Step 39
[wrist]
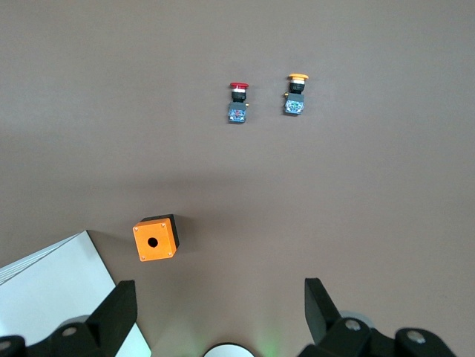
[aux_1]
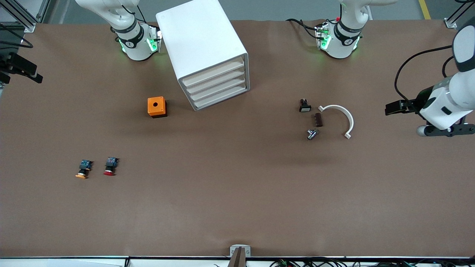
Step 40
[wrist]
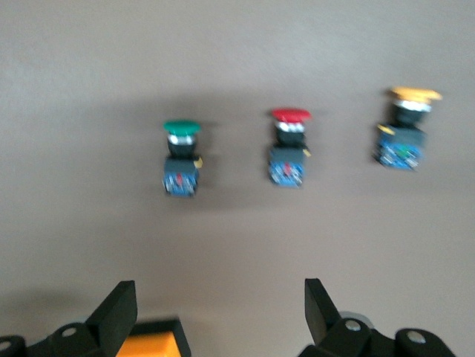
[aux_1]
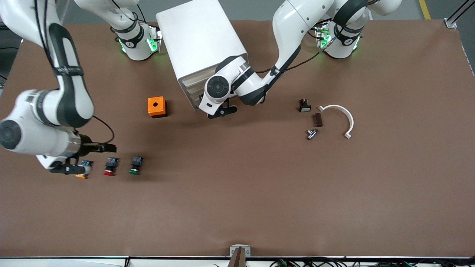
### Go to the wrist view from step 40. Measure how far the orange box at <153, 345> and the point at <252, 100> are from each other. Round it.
Looks like 13 inches.

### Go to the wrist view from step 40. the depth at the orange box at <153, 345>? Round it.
It's roughly 14 inches from the lens.

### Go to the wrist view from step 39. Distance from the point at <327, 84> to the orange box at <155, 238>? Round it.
approx 19 inches

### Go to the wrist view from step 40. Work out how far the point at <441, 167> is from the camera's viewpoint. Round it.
It's about 12 inches away.

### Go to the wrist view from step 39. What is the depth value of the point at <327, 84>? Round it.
About 23 inches from the camera.

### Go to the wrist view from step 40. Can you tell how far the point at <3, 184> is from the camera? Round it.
I'd estimate 14 inches.

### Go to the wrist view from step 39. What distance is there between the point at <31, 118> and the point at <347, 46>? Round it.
Roughly 27 inches in a straight line.

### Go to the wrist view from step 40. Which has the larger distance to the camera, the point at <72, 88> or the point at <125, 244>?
the point at <125, 244>

